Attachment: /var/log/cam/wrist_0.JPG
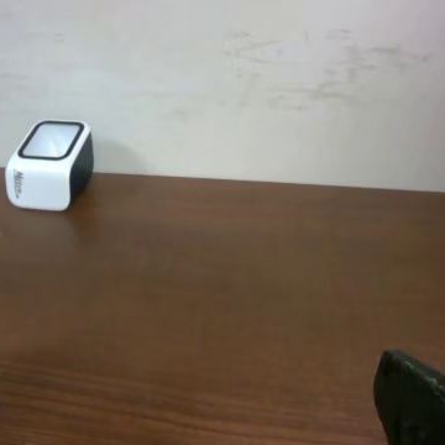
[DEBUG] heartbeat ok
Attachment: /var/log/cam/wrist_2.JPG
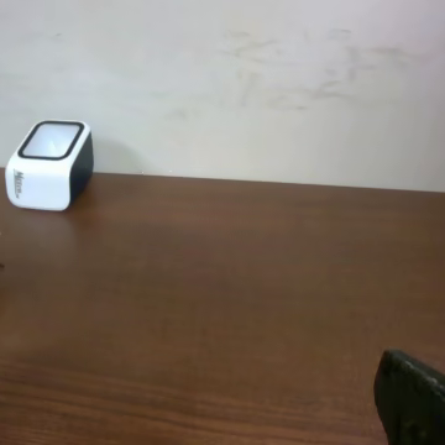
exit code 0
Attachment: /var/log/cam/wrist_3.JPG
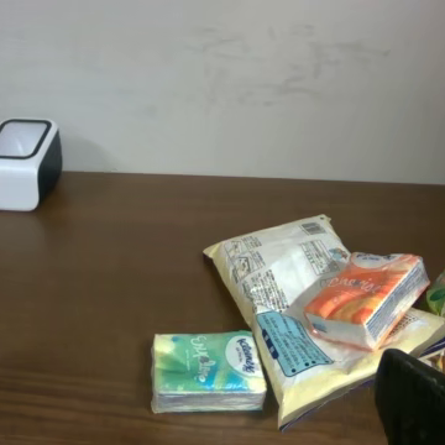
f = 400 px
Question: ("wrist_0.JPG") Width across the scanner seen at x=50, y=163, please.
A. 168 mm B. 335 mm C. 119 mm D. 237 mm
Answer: C

